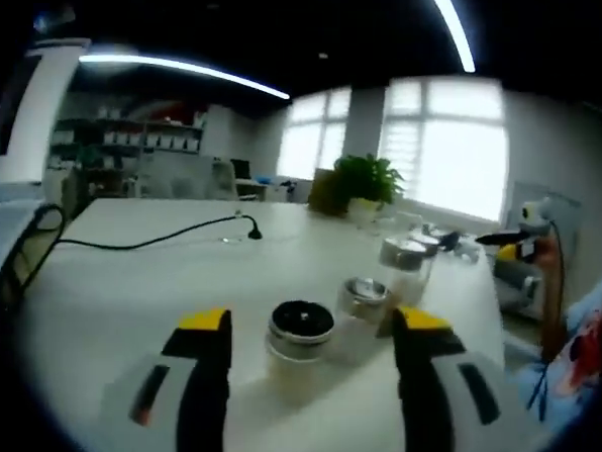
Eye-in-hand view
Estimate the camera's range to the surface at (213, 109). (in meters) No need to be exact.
around 4.3 m
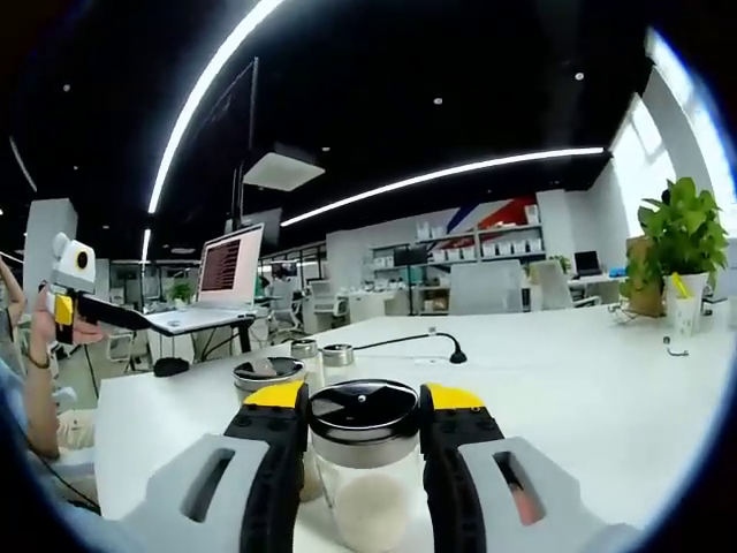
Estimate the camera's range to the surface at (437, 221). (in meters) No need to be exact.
around 5.2 m
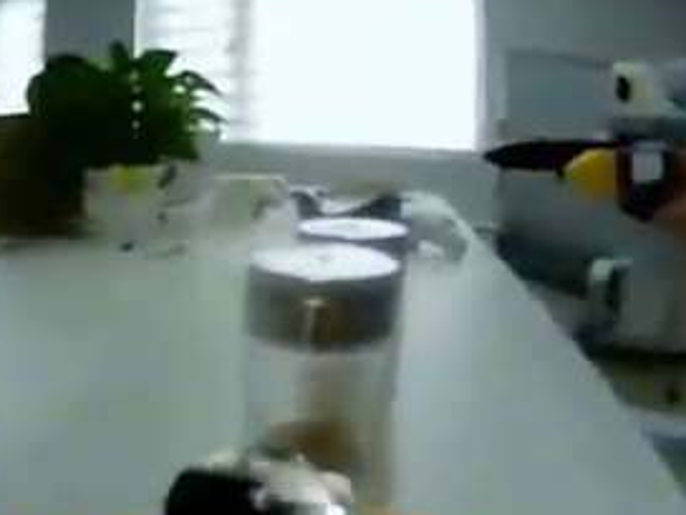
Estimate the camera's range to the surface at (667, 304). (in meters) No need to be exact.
around 2.3 m
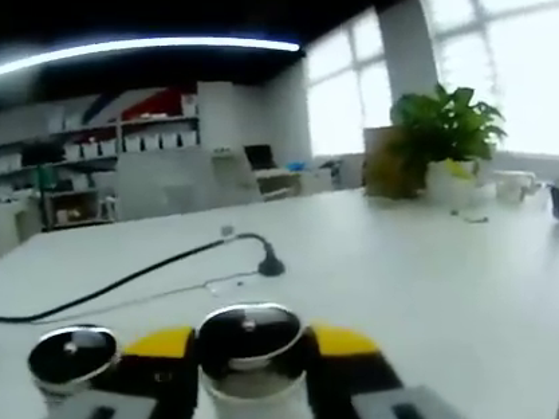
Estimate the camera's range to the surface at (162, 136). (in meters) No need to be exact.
around 4.4 m
